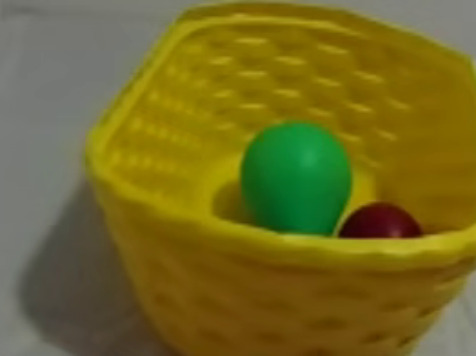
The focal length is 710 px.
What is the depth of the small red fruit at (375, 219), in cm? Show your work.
Actual span ≈ 3.4 cm
Opposite edges: (347, 219), (413, 219)
Span in the image = 413 - 347 = 66 px
Distance from the camera = focal length · actual span / span in the image = 710 · 3.4 / 66 = 36.6 cm
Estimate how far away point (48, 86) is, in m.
0.56
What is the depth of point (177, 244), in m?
0.27
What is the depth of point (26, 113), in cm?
52.3
